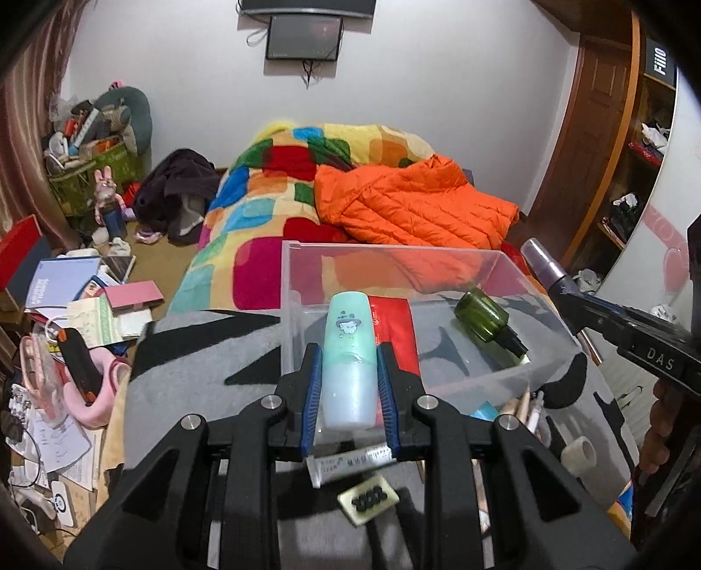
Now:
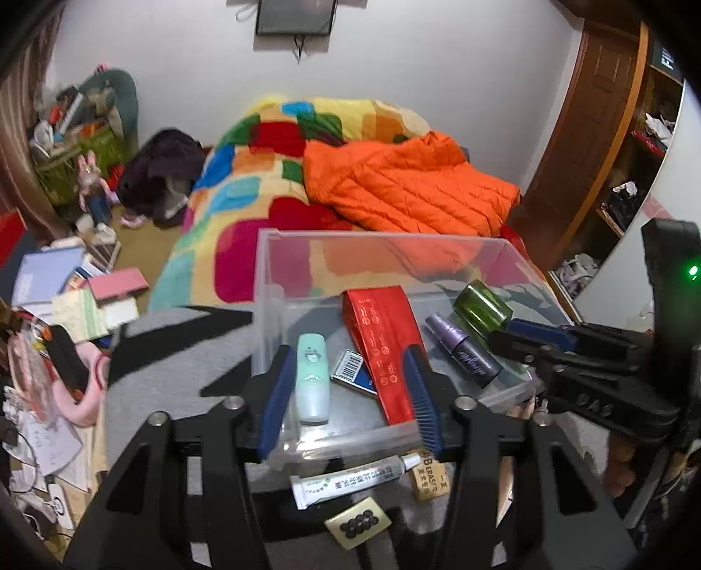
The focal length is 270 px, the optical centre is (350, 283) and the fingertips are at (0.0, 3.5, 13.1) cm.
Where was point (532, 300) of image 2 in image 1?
[529, 307]
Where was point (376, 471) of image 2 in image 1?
[385, 450]
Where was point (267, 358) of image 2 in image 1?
[293, 354]
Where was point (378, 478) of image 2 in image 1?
[386, 458]
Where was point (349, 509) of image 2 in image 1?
[360, 485]
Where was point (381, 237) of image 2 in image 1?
[389, 250]
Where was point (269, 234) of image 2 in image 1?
[291, 244]
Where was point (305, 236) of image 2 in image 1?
[323, 248]
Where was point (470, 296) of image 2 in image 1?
[470, 303]
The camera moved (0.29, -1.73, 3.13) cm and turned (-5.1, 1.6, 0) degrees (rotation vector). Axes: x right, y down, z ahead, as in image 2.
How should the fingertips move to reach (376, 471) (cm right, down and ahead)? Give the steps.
In image 1: (385, 450)
Lens distortion: too large to triangulate
Depth ≈ 13.9 cm
Right of the camera ≈ 1.6 cm
Down from the camera ≈ 11.8 cm
Offset = (right, down, depth) − fingertips = (1.6, 11.8, 13.9) − (0.0, 3.5, 13.1) = (1.6, 8.3, 0.8) cm
If I closed now, would that point be between the fingertips? no
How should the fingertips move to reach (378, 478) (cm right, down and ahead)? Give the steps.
In image 1: (386, 458)
Lens distortion: too large to triangulate
Depth ≈ 13.6 cm
Right of the camera ≈ 1.7 cm
Down from the camera ≈ 12.2 cm
Offset = (right, down, depth) − fingertips = (1.7, 12.2, 13.6) − (0.0, 3.5, 13.1) = (1.7, 8.7, 0.5) cm
If I closed now, would that point be between the fingertips? no
